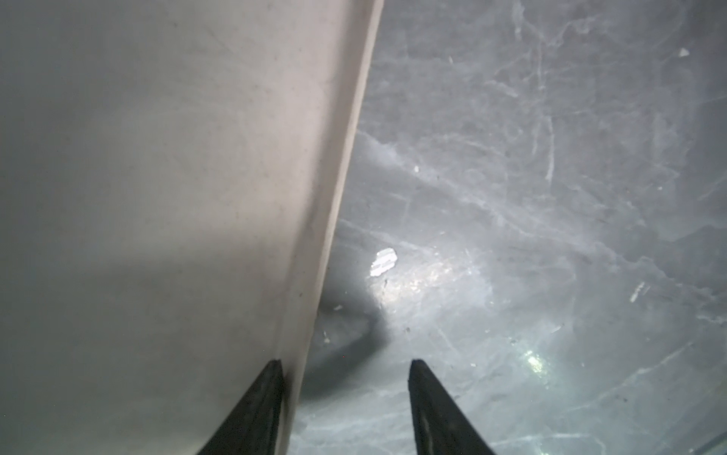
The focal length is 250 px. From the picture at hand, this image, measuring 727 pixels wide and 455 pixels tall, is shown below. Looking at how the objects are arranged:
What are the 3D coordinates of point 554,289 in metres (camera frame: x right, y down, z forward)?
(0.100, 0.027, 0.124)

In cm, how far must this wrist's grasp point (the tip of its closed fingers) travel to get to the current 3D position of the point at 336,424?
3.3

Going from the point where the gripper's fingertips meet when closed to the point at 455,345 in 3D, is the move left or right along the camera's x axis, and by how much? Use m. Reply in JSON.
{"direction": "right", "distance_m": 0.050}

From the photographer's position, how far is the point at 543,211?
116mm

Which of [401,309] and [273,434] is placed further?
[401,309]

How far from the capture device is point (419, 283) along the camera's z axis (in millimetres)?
109

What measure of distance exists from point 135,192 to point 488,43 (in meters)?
0.138

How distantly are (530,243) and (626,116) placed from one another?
71 mm

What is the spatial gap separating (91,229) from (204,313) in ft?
0.142

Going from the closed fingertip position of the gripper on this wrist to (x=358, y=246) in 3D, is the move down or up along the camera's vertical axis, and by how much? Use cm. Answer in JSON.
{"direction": "up", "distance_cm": 4.5}

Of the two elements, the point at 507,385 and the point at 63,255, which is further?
the point at 507,385

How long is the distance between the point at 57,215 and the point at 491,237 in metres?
0.159

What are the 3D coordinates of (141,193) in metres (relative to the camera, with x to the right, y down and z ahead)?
(-0.068, -0.011, 0.083)

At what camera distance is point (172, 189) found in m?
0.085

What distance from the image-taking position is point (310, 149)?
93mm

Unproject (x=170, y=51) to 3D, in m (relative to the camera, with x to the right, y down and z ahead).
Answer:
(-0.056, -0.052, 0.080)

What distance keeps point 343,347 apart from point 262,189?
6.7cm

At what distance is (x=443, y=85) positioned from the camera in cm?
9.9

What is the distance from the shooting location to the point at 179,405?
0.096 metres

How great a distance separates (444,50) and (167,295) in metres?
0.132

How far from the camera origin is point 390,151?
9.8cm

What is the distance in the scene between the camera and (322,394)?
0.107 metres

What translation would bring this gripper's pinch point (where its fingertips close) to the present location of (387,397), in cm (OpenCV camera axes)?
(1.8, 1.9, 2.0)

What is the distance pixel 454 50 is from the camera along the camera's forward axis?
0.098m
